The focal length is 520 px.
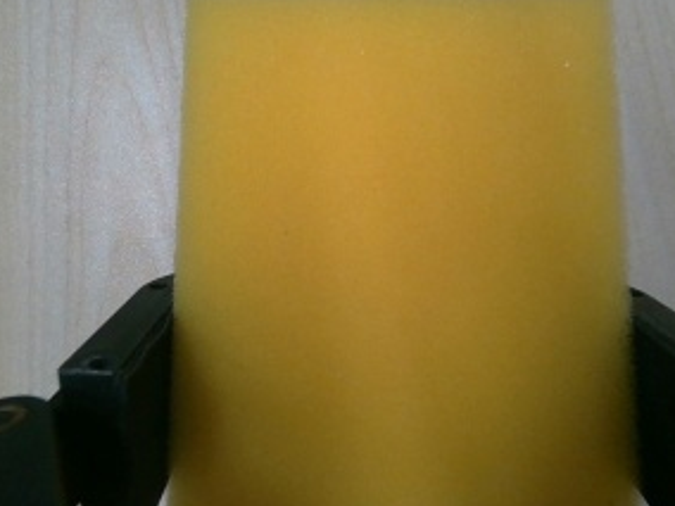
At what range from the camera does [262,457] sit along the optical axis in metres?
0.066

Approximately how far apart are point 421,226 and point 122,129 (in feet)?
0.284

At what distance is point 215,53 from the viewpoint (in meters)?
0.075

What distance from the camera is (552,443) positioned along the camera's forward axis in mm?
66

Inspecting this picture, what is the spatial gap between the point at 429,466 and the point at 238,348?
0.095ft

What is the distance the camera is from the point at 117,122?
12.2 cm

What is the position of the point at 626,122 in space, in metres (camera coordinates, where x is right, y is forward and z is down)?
(0.065, 0.117, -0.029)

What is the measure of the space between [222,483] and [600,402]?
0.051 m

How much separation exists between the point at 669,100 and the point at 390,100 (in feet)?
0.276

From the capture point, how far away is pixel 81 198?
0.394 ft

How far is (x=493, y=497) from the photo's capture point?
6.6 cm

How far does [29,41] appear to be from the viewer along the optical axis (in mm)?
126

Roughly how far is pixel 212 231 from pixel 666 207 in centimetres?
10.0

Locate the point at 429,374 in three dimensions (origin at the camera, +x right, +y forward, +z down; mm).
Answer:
(12, 66, 15)

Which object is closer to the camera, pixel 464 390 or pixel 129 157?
pixel 464 390

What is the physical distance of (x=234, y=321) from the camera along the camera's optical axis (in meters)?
0.068

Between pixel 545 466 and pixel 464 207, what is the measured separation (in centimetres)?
3.5

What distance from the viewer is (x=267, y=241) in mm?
69

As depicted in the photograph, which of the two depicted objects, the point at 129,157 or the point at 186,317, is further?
the point at 129,157

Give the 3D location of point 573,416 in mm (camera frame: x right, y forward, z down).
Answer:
(31, 66, 21)

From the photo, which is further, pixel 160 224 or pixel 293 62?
pixel 160 224
